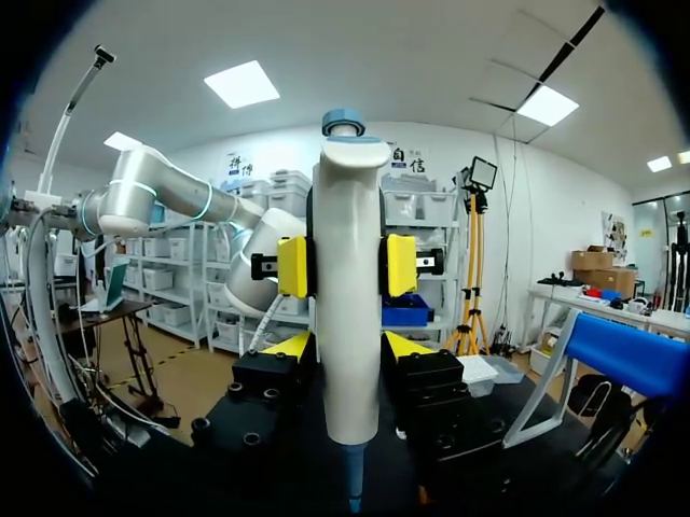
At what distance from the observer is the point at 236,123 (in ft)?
7.225

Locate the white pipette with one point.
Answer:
[350,292]

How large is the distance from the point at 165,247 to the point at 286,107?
2.266 metres

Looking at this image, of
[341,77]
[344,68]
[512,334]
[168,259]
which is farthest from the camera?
[512,334]

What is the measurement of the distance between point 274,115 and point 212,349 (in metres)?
2.675

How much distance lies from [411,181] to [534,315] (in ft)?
7.390

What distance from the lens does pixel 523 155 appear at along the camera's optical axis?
2.141m

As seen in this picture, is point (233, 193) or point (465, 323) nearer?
point (465, 323)

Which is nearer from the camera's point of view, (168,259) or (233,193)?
(168,259)

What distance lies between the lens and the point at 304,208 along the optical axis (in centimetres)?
205.7

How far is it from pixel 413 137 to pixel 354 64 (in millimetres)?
1137

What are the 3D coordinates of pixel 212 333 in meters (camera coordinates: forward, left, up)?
(2.047, 1.496, -0.892)

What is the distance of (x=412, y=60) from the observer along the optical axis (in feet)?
4.239

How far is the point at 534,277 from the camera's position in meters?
2.121

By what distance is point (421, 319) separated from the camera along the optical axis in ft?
5.419

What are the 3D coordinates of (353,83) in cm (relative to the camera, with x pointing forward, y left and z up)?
(166.4, -3.0, 153.8)

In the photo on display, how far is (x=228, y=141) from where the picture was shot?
249.0 cm

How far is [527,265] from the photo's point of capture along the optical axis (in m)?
2.133
